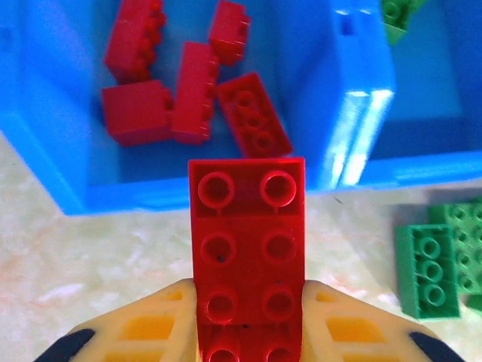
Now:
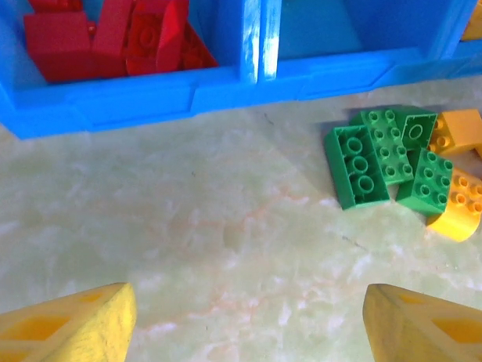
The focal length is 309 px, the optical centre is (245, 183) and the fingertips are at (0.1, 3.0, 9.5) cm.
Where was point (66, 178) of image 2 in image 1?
[128, 244]
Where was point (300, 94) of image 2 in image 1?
[379, 186]
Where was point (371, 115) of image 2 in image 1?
[456, 211]
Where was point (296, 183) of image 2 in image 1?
[355, 273]
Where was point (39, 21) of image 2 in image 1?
[119, 94]
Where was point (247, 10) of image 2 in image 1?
[337, 134]
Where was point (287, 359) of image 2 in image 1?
out of view
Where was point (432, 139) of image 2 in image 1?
out of view
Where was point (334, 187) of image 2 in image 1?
[397, 282]
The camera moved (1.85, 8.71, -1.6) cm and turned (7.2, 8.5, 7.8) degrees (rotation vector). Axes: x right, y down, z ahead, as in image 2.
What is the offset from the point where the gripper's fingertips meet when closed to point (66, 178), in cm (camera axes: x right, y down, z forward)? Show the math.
Match in image 1: (128, 244)
Lens distortion: small
Corrected for the turn = (128, 244) rotated by (-7.2, -8.5, -7.8) degrees = (80, 312)
Parallax in y = 312 - 178 = 134 px
Pixels from centre = 312 - 183 = 129 px
Depth = (focal length · move down - pixels from centre · move ahead) / parallax = (309 · 8.71 - 129 · (-1.6)) / 134 = (2691.39 - (-206.4)) / 134 = 2897.79 / 134 = 21.6 cm
Right of the camera ≈ -12.7 cm
Down from the camera ≈ -0.4 cm
From the fingertips = (right, down, depth) - fingertips = (-12.7, -0.4, 21.6) - (0.1, 3.0, 9.5) = (-12.8, -3.4, 12.1) cm
Is that point where the fingertips would close? no
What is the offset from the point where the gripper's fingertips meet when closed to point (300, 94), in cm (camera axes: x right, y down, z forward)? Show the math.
Match in image 1: (379, 186)
Lens distortion: small
Corrected for the turn = (379, 186) rotated by (-7.2, -8.5, -7.8) degrees = (330, 209)
Parallax in y = 209 - 94 = 115 px
Pixels from centre = 209 - 183 = 26 px
Depth = (focal length · move down - pixels from centre · move ahead) / parallax = (309 · 8.71 - 26 · (-1.6)) / 115 = (2691.39 - (-41.6)) / 115 = 2732.99 / 115 = 23.8 cm
Right of the camera = (x - centre x) · depth / focal length = (300 - 245) · 23.8 / 309 = 4.2 cm
Down from the camera = (y - centre y) · depth / focal length = (94 - 183) · 23.8 / 309 = -6.9 cm
From the fingertips = (right, down, depth) - fingertips = (4.2, -6.9, 23.8) - (0.1, 3.0, 9.5) = (4.1, -9.9, 14.3) cm
Is that point where the fingertips would close? no
